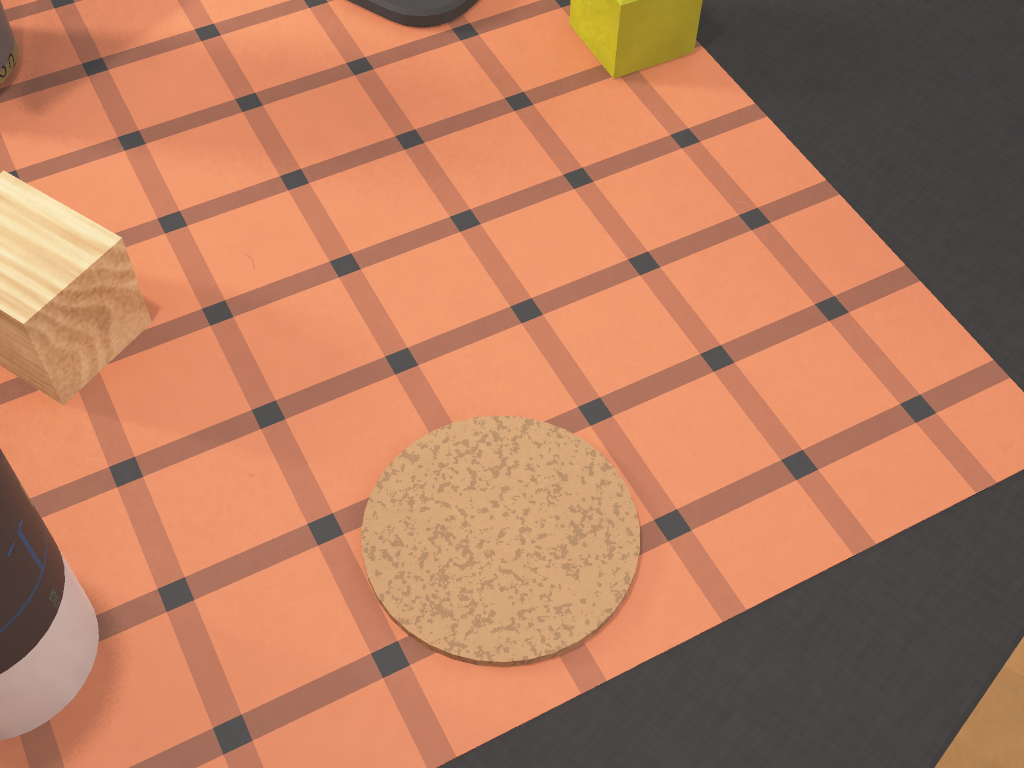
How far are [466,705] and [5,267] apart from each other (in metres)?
0.217

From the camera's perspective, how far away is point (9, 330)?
0.431 m

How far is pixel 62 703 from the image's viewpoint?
15.26 inches

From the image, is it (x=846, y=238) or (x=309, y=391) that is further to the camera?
(x=846, y=238)

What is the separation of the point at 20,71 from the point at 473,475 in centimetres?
29.7

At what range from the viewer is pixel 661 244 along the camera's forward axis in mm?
506

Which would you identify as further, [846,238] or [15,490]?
[846,238]

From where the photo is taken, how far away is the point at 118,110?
548 millimetres

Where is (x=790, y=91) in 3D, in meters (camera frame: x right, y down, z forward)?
(0.125, -0.132, 0.562)

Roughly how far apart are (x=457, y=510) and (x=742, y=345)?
0.429ft

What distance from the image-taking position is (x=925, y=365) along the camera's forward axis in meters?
0.472

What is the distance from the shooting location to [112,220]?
1.672ft

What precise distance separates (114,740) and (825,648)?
22.6 centimetres

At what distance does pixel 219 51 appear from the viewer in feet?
1.874

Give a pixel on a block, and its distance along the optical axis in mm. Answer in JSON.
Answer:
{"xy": [61, 292], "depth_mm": 426}

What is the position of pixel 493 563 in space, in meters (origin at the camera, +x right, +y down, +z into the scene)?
(-0.006, 0.060, 0.417)

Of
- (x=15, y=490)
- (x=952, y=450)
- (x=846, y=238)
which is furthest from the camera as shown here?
(x=846, y=238)

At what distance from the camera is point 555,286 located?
19.39 inches
